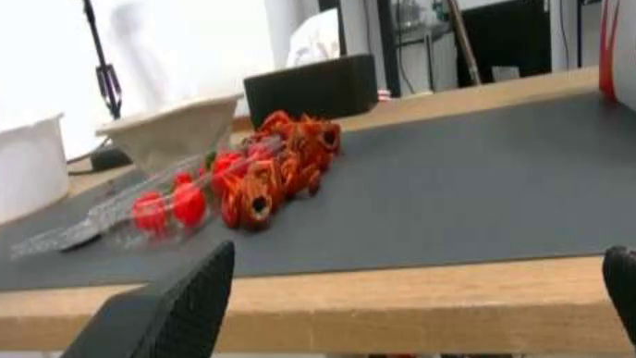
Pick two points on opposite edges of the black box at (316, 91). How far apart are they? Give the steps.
Physical size ≈ 23.8 cm
Opposite edges: (248, 104), (375, 80)
Size in the image = √((375 - 248)² + (104 - 80)²) = 129 px
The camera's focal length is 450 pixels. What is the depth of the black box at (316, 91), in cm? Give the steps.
Depth = focal length × physical size / size in the image = 450 × 23.8 / 129 = 83.0 cm
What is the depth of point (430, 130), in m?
0.559
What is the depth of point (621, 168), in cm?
32.4
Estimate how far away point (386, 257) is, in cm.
27.6
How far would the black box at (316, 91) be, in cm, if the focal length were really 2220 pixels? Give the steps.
Depth = focal length × physical size / size in the image = 2220 × 23.8 / 129 = 409.6 cm
